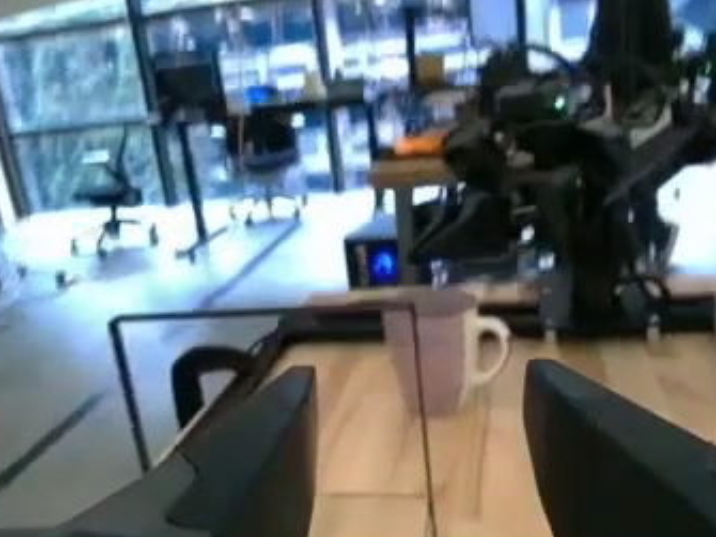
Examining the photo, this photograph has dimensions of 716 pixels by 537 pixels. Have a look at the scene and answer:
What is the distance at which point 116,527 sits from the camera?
0.192ft

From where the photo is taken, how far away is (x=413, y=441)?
59.6 cm

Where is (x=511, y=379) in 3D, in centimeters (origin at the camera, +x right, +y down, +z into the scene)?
(15.3, 11.1, 69.3)

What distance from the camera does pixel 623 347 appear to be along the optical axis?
2.397ft

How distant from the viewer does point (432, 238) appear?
2.098ft

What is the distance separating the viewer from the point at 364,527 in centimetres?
49.2

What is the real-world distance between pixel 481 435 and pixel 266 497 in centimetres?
55.3

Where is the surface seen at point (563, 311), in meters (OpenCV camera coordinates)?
(0.223, 0.047, 0.756)

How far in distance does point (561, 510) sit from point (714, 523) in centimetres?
3.4

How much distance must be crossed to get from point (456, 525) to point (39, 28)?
472.7cm

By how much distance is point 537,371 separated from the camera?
0.336 feet

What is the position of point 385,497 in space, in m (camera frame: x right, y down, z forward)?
(0.021, 0.173, 0.523)

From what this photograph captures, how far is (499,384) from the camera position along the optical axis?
2.248 feet

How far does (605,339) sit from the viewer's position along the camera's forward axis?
750mm

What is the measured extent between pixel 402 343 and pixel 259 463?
0.557 meters

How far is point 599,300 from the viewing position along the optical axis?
74.5 cm
